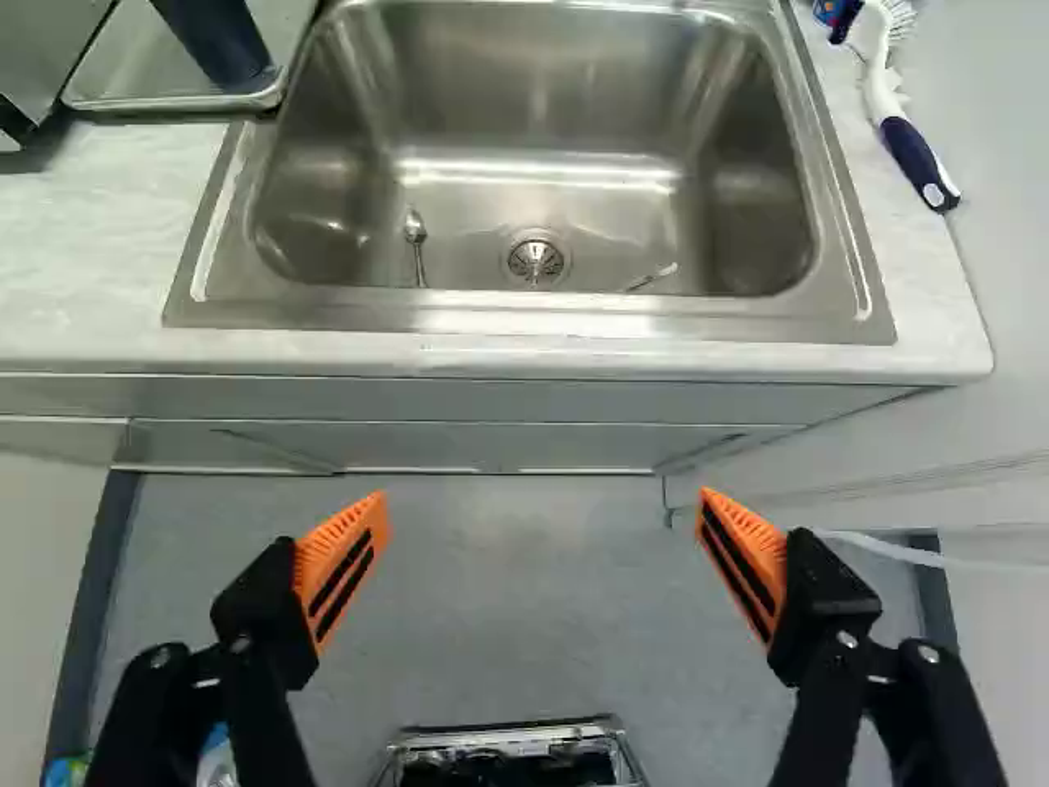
Operator: In this image, is the round drain narrower than 0.041 meters? Yes or no?
Robot: No
Operator: Compute the depth of the round drain in camera coordinates. Answer in meters.
Robot: About 0.604 meters
